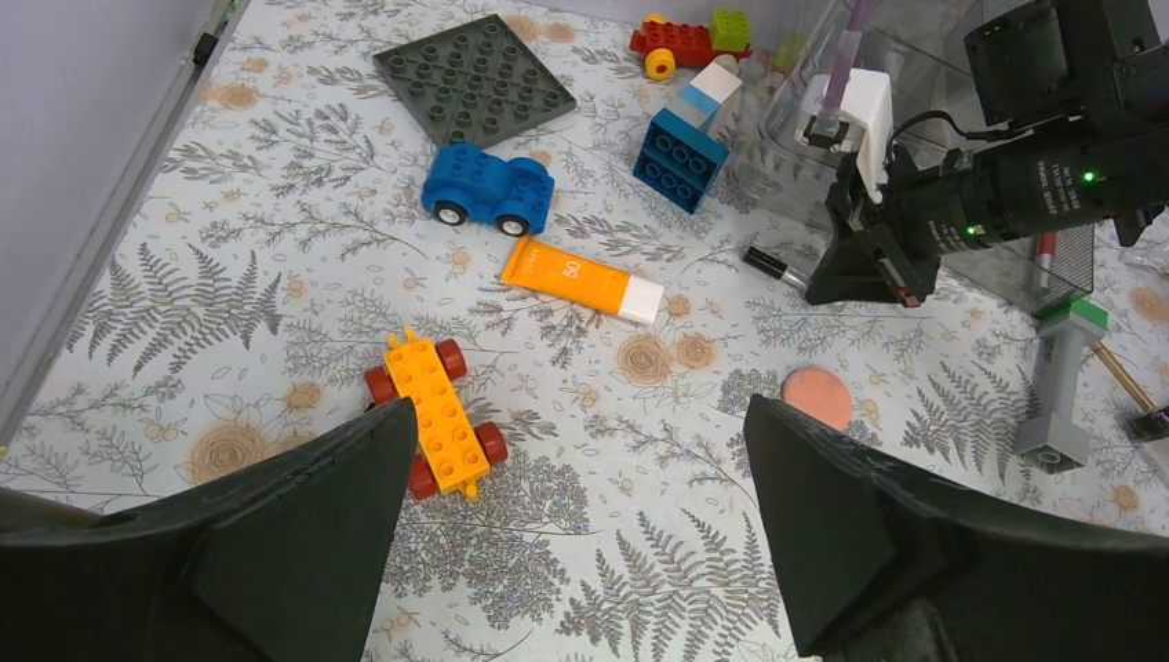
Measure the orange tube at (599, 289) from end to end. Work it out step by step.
Physical size ≈ 11.5 cm
Endpoints: (510, 258), (656, 309)
Size in the image = √((656 − 510)² + (309 − 258)²) = 155 px
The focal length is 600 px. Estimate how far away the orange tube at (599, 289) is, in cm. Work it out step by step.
Distance = focal length × physical size / size in the image = 600 × 11.5 / 155 = 44.5 cm
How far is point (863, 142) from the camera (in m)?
0.344
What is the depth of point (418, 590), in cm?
34.6
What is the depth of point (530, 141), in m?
0.508
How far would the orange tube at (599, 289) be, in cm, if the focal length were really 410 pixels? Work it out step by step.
Distance = focal length × physical size / size in the image = 410 × 11.5 / 155 = 30.4 cm
